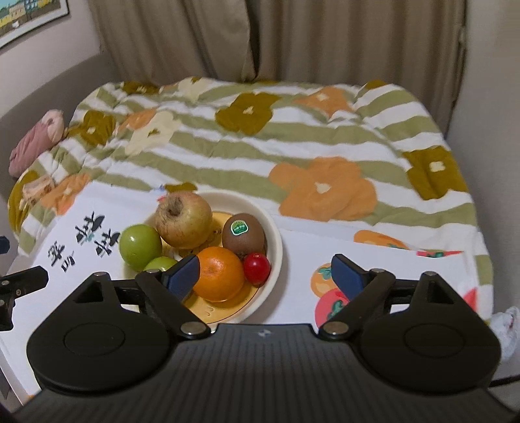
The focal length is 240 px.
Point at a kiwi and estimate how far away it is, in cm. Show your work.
Pixel: (242, 231)
Edge pixels: (222, 243), (262, 228)
Apparent size = √((262 - 222)² + (243 - 228)²) = 43 px
Actual size ≈ 4.8 cm
Depth = focal length × actual size / apparent size = 240 × 4.8 / 43 = 26.8 cm
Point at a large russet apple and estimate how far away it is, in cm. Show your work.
Pixel: (183, 215)
Edge pixels: (183, 190), (183, 249)
Apparent size = 249 - 190 = 59 px
Actual size ≈ 6.8 cm
Depth = focal length × actual size / apparent size = 240 × 6.8 / 59 = 27.7 cm
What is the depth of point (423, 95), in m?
0.957
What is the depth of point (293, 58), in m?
1.047
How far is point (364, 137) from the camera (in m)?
0.662
